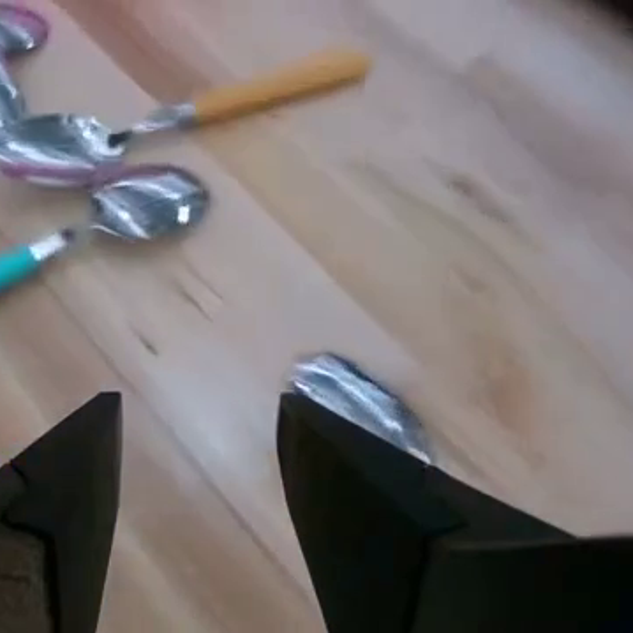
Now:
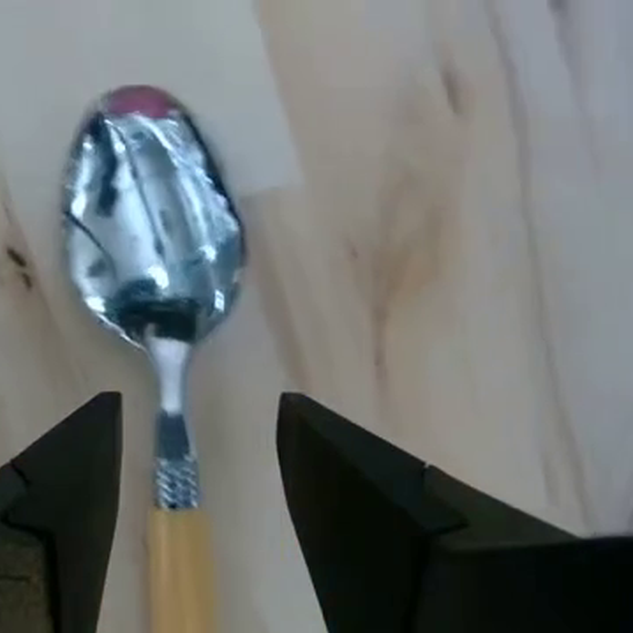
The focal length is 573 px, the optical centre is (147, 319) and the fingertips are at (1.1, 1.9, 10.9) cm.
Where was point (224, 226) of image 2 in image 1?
[388, 402]
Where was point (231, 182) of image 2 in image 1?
[369, 371]
